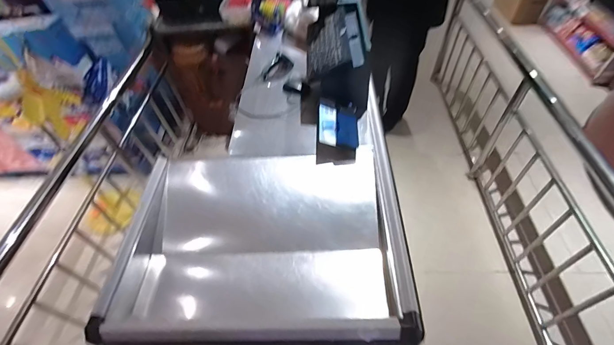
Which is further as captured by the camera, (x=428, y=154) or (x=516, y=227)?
(x=428, y=154)

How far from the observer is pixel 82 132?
4.508 feet

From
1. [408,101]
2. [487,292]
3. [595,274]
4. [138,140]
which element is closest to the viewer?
[595,274]

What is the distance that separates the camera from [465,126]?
2269 mm

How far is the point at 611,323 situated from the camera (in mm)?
1362

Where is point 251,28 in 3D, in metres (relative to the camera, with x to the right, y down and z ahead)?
(-0.322, -0.845, 1.835)

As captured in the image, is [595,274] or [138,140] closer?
[595,274]

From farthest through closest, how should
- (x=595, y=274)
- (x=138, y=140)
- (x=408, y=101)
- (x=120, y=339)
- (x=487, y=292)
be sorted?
(x=408, y=101), (x=138, y=140), (x=487, y=292), (x=595, y=274), (x=120, y=339)

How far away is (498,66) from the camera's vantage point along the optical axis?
1790 millimetres

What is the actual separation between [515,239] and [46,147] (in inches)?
114.88

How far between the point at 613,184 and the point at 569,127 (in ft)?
1.23

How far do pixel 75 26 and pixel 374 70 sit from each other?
2.08 m

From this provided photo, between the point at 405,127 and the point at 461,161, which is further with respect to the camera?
the point at 405,127

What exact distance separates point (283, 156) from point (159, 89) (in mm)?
1500

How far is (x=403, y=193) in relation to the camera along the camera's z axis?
2.54 metres

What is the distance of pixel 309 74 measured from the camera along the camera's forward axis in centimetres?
110.2

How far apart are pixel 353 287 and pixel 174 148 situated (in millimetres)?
1873

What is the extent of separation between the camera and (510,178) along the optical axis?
1703 millimetres

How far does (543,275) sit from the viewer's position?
1.47 m

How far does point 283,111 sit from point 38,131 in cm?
169.9

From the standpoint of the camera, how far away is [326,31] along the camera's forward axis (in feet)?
3.90

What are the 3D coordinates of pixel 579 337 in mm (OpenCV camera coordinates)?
(1177, 711, 1354)

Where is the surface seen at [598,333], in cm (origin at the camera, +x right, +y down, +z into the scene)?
(129.9, 71.9, 139.9)
